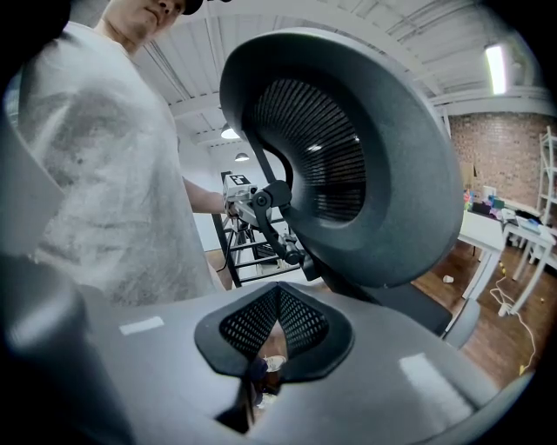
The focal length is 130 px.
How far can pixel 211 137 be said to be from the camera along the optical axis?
3.450 m

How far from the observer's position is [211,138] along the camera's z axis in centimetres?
346.7

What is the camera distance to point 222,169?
16.768ft

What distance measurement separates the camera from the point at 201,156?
371.7 cm

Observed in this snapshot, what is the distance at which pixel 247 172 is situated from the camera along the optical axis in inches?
213.79

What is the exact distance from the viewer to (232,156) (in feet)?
16.677

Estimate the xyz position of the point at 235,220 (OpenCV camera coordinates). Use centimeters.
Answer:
(-12.8, 0.3, 37.1)

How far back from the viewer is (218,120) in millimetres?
2755

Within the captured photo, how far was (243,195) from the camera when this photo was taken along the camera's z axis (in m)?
0.336

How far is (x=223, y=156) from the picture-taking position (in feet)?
16.318
